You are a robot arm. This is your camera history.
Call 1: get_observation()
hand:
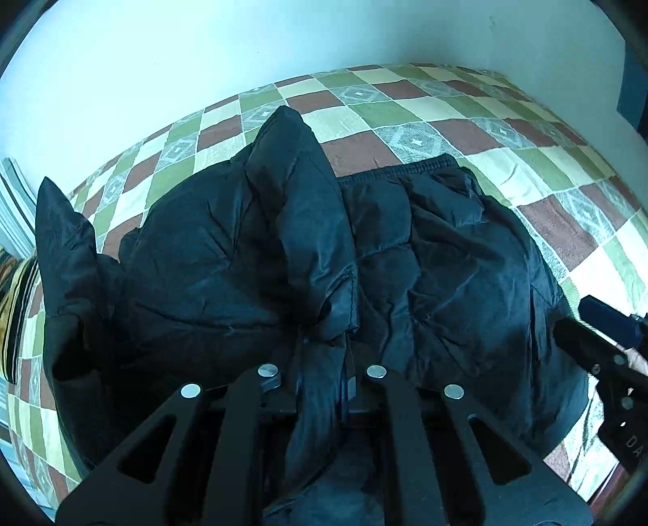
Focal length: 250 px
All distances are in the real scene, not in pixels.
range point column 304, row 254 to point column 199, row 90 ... 26.5 inches
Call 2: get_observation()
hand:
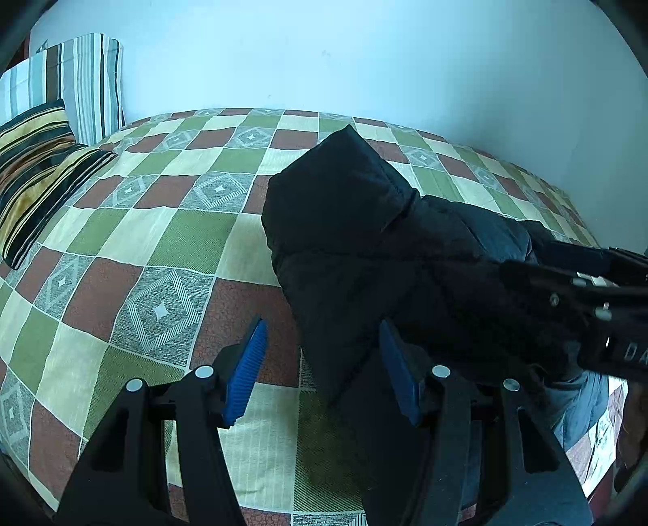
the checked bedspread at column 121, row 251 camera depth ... 10.0 inches
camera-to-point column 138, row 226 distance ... 11.4 inches
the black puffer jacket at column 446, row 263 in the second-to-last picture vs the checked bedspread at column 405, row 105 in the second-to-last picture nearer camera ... the black puffer jacket
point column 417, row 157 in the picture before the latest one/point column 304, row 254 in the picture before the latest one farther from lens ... point column 417, row 157 in the picture before the latest one
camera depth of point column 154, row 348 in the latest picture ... 7.1 inches
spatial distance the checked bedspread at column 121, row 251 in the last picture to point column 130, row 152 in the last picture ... 17.4 inches
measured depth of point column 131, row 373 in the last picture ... 6.2 inches
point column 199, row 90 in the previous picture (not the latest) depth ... 19.5 inches
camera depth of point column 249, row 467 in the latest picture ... 5.2 inches
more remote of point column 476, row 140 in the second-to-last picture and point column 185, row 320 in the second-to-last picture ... point column 476, row 140 in the second-to-last picture
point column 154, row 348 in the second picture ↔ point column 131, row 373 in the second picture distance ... 1.4 inches
